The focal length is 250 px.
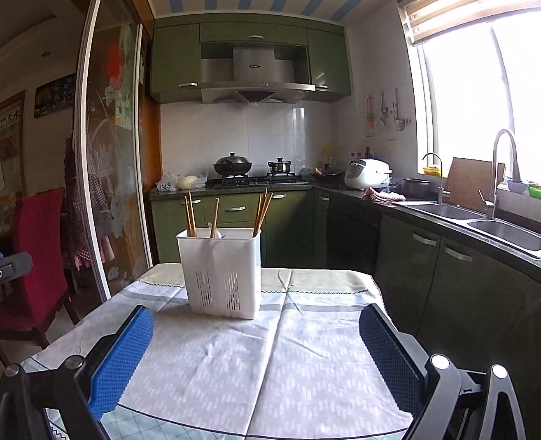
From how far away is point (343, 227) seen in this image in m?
1.534

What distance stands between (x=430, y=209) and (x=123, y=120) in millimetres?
1800

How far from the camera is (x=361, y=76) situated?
76.47 inches

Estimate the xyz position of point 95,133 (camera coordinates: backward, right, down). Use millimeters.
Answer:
(-887, -765, -406)

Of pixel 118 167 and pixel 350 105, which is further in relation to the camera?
pixel 350 105

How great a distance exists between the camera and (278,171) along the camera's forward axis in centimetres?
217.7

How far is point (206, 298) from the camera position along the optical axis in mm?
441

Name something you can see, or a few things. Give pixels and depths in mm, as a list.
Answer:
- patterned tablecloth [268, 363]: 326 mm

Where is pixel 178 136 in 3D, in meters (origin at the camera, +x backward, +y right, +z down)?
(-2.195, -0.851, -0.796)

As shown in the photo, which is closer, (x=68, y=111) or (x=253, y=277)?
(x=253, y=277)

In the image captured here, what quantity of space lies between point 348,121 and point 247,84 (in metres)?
1.013

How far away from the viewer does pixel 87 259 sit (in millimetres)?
1196

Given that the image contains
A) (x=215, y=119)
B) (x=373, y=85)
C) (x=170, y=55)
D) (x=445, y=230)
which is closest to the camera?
(x=445, y=230)

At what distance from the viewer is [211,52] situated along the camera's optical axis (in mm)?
1899

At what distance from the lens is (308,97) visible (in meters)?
2.261

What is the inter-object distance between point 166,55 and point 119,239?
155.9cm

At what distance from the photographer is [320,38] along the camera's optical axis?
6.171ft

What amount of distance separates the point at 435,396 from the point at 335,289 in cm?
51.5
